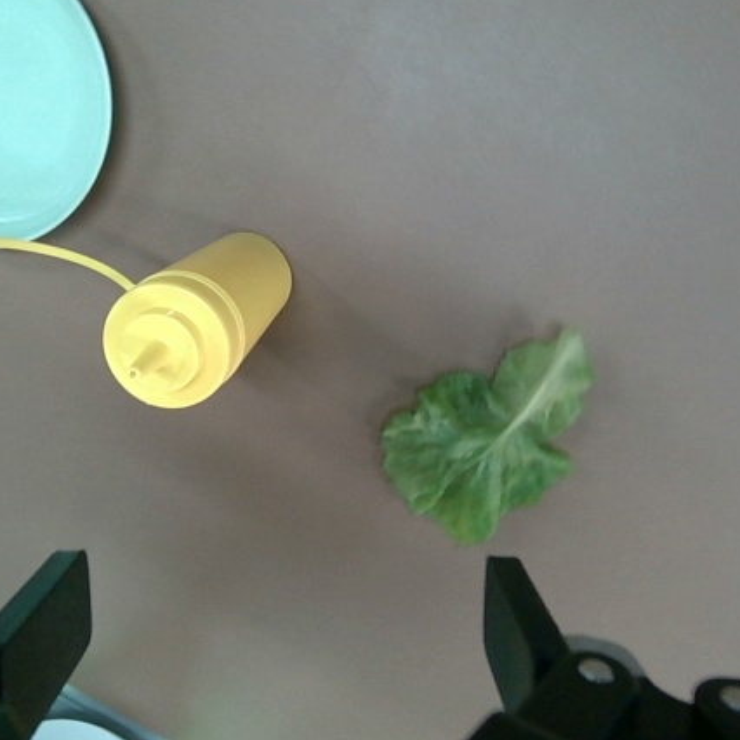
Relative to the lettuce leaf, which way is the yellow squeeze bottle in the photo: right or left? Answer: left
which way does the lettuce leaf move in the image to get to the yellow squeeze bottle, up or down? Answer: up
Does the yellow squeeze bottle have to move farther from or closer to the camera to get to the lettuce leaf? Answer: farther
